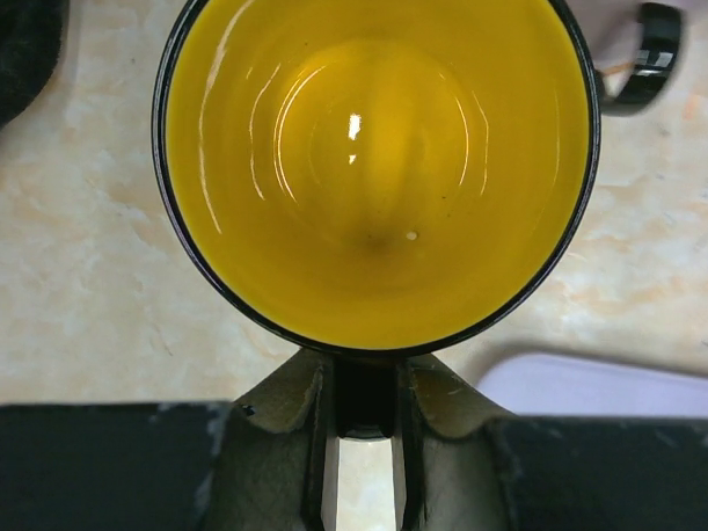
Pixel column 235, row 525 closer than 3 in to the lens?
yes
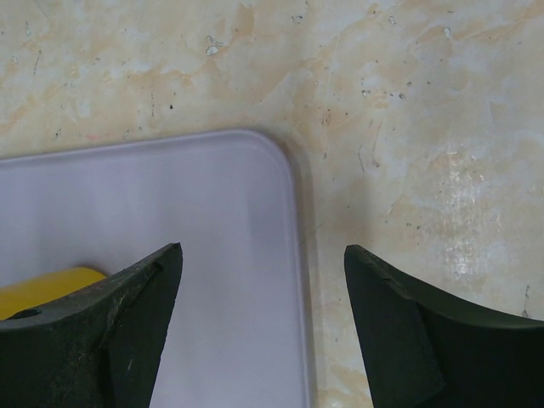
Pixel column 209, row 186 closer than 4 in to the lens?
no
